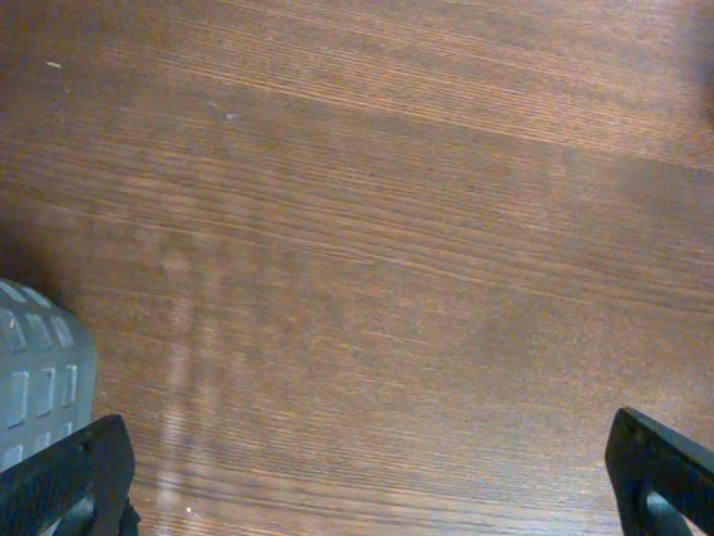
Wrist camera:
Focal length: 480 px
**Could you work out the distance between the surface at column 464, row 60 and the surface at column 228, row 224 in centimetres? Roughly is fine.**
20cm

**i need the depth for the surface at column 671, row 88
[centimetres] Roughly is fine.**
33cm

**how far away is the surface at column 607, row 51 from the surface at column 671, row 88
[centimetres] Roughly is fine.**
5cm

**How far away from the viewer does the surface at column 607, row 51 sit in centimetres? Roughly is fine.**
34cm

